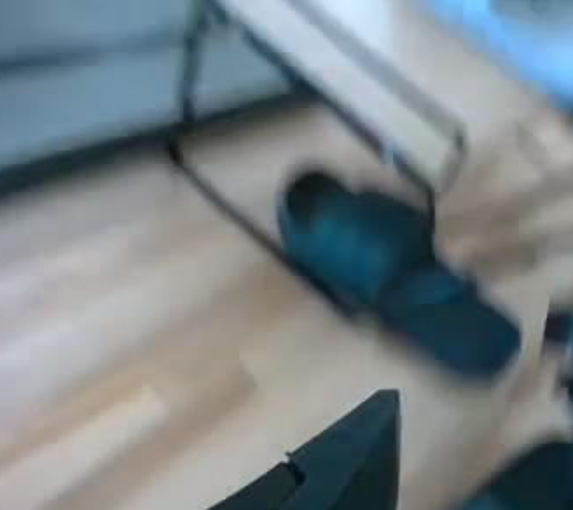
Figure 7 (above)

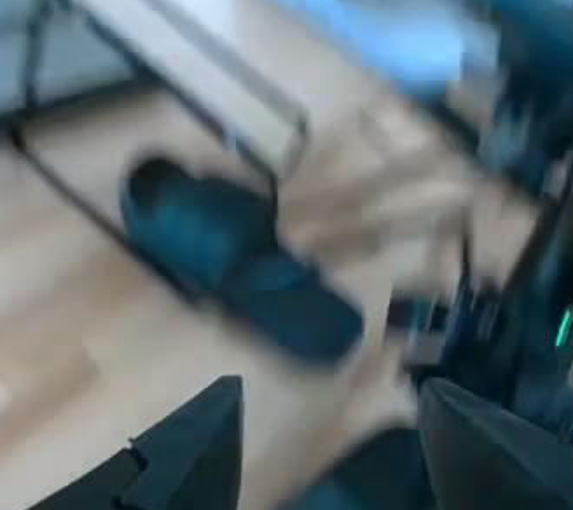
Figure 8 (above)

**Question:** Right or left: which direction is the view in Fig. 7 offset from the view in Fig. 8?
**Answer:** Left

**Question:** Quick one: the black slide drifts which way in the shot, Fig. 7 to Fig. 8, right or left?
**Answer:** Left

